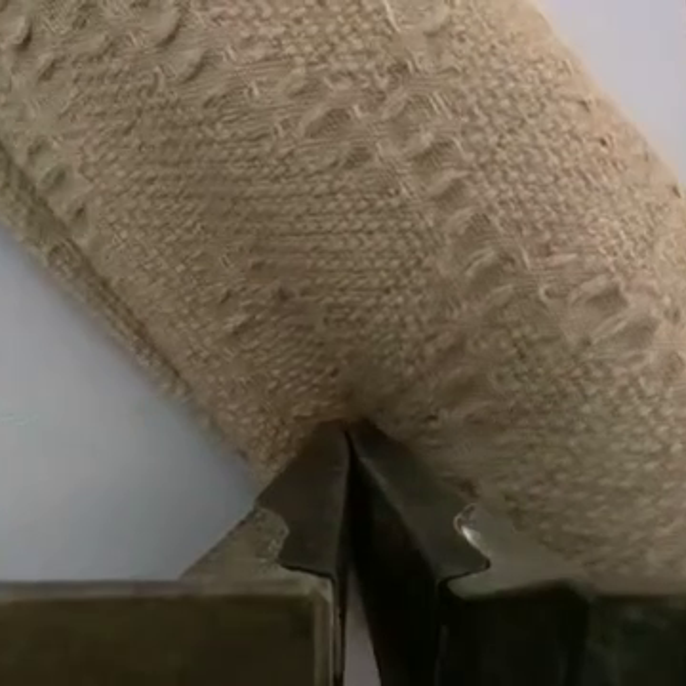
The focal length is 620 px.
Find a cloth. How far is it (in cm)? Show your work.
Pixel: (372, 229)
Edge pixels: (202, 412), (566, 51)
Size in the image = √((566 − 202)² + (412 − 51)²) = 513 px
True size ≈ 8.5 cm
Depth = focal length × true size ÷ size in the image = 620 × 8.5 ÷ 513 = 10.3 cm
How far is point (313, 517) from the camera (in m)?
0.071
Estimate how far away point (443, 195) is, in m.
0.092
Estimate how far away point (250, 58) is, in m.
0.094
